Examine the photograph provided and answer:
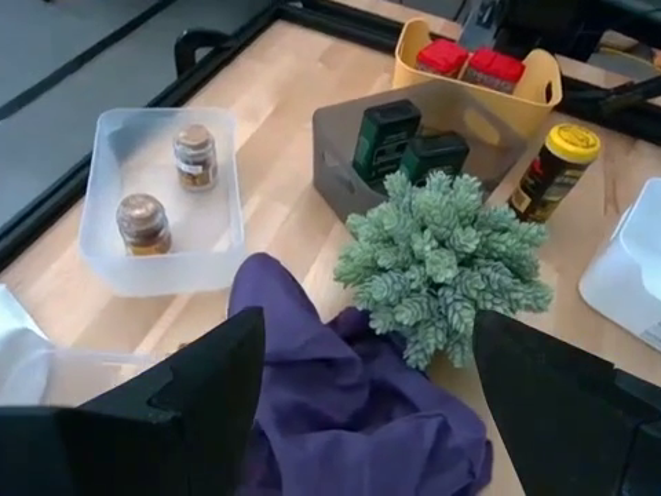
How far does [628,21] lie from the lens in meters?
0.837

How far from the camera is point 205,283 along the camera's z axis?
380 millimetres

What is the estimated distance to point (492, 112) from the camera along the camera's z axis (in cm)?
49.6

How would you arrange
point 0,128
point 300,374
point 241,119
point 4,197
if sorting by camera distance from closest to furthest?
point 300,374 < point 241,119 < point 4,197 < point 0,128

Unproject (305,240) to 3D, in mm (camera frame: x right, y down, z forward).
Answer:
(-26, -8, 449)

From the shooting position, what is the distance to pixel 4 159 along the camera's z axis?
5.138 feet

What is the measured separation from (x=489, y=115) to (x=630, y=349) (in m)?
0.276

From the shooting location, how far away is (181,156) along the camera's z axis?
1.423 ft

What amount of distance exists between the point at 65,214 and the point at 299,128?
0.932 ft

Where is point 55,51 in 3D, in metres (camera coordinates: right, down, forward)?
(-1.293, -0.923, 2.049)

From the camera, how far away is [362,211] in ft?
1.381

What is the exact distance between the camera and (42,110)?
1.753m

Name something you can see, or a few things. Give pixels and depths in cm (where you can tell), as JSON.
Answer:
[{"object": "yellow-capped jar", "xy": [555, 171], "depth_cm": 44.6}, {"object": "dark grey tray", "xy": [335, 145], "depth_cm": 42.8}, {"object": "yellow caddy", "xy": [544, 83], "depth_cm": 59.3}, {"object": "clear tub", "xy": [108, 205]}, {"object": "purple cloth", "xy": [335, 386], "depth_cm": 30.5}]

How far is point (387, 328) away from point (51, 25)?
8.595ft

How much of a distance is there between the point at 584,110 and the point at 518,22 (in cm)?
17.2

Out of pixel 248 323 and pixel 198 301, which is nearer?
pixel 248 323

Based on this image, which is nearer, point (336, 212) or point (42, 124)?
point (336, 212)

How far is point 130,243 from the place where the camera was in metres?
0.377
